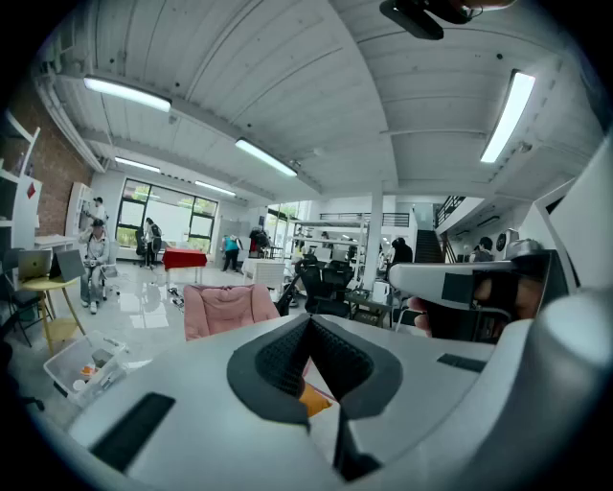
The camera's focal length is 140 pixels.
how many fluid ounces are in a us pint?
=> 16 fluid ounces
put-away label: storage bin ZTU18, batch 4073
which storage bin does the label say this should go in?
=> bin ZTU18
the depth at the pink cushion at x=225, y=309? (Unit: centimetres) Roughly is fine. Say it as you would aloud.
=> eighty-seven centimetres
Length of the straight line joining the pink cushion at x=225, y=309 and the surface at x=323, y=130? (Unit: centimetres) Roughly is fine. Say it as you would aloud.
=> two hundred thirty-five centimetres
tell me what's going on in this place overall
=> it's a bright, open indoor workspace with a shiny floor, long ceiling lights and large windows at the back. several people are standing or sitting around among chairs, tables and shelving. the gripper's jaws are in the foreground, and a bin with some bits and pieces sits on the floor to the left.
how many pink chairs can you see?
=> just one
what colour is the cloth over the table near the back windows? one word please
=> red
